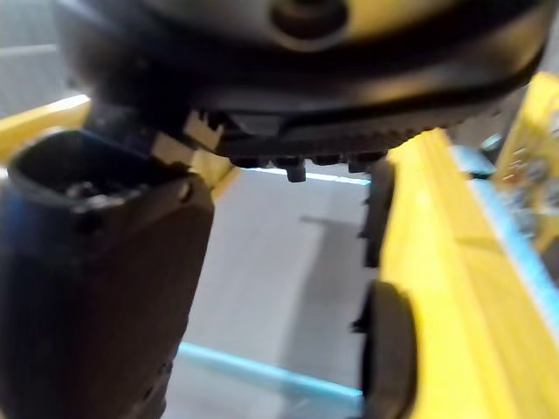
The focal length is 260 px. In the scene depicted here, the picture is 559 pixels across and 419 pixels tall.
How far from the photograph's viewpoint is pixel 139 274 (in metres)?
0.054

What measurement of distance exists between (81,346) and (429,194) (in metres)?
0.263

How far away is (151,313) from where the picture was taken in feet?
0.199

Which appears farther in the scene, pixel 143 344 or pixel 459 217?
pixel 459 217

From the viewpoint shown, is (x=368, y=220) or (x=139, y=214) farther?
(x=368, y=220)

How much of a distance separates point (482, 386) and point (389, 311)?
0.123 m

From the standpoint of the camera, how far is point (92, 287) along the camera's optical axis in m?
0.046

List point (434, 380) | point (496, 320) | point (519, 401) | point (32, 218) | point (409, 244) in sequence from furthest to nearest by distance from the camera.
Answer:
point (409, 244) → point (434, 380) → point (496, 320) → point (519, 401) → point (32, 218)

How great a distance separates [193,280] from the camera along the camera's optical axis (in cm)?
7.4

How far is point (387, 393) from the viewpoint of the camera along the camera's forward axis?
0.207m

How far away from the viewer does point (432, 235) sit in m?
0.218

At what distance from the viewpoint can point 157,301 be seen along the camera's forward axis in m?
0.062

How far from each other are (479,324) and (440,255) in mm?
66

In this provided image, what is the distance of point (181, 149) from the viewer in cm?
6.0

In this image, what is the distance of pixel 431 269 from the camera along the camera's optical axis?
0.206 metres

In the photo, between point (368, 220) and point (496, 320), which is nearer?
point (496, 320)

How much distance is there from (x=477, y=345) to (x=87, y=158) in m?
0.182

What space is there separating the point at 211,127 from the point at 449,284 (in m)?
0.188

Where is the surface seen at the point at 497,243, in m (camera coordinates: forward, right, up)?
(0.182, 0.147, -0.019)

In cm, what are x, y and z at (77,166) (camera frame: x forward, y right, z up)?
(5.2, -4.1, 1.0)

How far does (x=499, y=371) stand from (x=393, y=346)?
0.109m

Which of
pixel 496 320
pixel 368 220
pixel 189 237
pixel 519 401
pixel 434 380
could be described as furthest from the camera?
pixel 368 220

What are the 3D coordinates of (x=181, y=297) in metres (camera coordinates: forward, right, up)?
(0.072, -0.028, -0.022)
